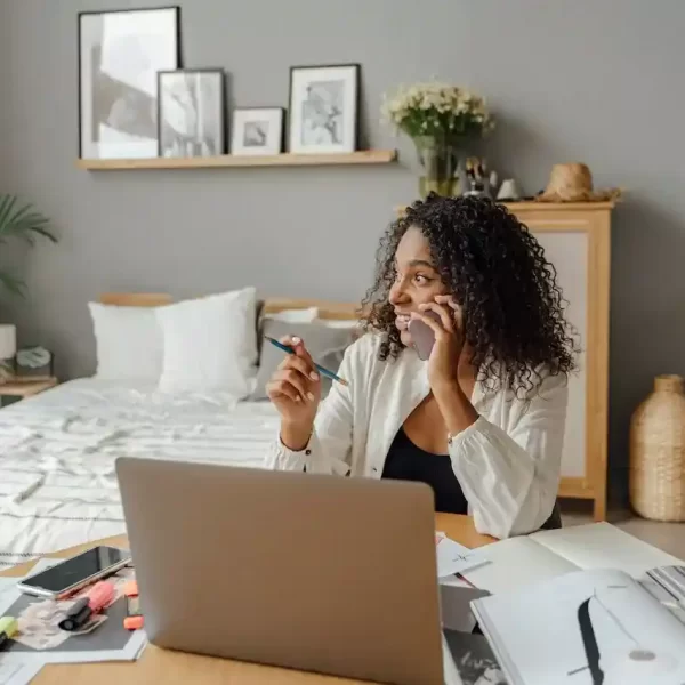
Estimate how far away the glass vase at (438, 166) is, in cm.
337.1
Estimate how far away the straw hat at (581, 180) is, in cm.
314.5
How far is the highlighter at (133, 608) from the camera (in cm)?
105.6
